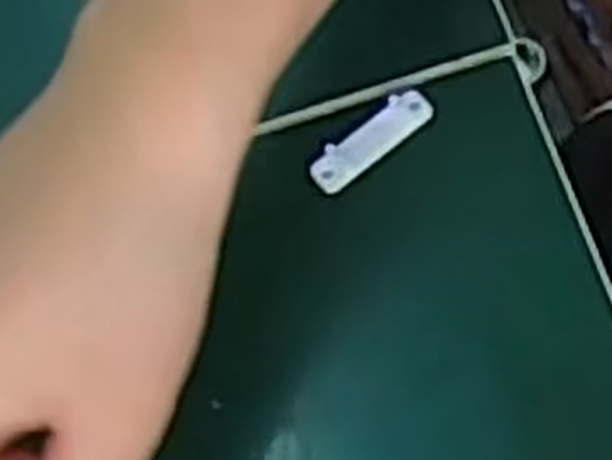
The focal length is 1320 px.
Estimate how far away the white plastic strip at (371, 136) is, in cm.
35.7
